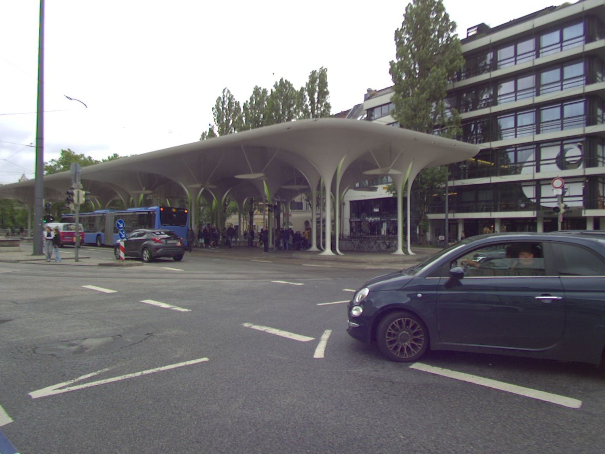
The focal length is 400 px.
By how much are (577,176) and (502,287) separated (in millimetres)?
39179

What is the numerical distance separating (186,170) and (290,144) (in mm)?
13702

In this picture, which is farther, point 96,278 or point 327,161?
point 327,161

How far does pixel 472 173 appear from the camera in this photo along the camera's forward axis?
50074mm

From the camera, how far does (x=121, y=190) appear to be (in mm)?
40857

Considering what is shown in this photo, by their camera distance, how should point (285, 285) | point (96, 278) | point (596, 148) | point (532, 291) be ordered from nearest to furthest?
point (532, 291) → point (285, 285) → point (96, 278) → point (596, 148)

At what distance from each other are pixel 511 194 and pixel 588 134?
11.0 meters

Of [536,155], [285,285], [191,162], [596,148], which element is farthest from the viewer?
[536,155]

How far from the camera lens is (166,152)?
26.1m

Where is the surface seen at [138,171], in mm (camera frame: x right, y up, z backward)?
(-12868, 4207, -31510)

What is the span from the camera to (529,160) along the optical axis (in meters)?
40.1

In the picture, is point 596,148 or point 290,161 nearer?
point 290,161

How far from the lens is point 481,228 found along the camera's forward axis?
48389 millimetres

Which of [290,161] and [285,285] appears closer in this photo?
[285,285]

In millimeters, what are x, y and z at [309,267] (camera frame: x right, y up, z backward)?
(332, -1886, -19443)

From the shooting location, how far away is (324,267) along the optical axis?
63.7 feet

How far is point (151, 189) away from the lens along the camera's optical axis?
135 feet

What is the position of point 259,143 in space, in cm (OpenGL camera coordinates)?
(-235, 440, -2183)

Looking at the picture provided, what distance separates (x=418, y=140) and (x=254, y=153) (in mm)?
12194

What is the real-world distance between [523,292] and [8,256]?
2624 centimetres

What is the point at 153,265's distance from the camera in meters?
17.7

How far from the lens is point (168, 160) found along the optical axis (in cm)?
2669

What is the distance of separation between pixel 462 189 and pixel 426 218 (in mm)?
5689
